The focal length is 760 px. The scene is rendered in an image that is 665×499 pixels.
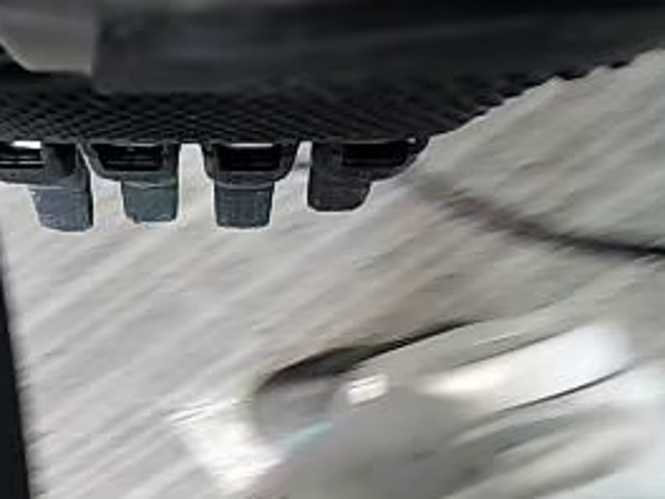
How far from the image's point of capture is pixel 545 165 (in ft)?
2.079

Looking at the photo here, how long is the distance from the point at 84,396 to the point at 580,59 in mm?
577

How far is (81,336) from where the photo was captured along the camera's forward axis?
1.934 feet

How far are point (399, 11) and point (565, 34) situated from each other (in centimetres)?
1.5

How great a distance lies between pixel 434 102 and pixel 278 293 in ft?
1.733

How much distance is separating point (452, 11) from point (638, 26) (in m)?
0.016

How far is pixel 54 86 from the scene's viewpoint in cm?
7.2

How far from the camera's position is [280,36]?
59 millimetres

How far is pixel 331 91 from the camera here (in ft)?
0.268

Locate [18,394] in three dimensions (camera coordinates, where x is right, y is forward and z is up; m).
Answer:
(-0.027, 0.062, -0.012)

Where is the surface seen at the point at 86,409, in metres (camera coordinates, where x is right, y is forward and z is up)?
(-0.197, 0.587, -0.128)

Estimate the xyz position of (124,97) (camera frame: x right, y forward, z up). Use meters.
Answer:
(-0.021, 0.078, 0.016)

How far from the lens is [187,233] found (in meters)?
0.600

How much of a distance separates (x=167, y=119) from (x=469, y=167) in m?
0.559

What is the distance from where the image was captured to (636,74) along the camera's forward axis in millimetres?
647

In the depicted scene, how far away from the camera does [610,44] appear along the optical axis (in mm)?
69

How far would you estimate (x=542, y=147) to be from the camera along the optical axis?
0.634 m
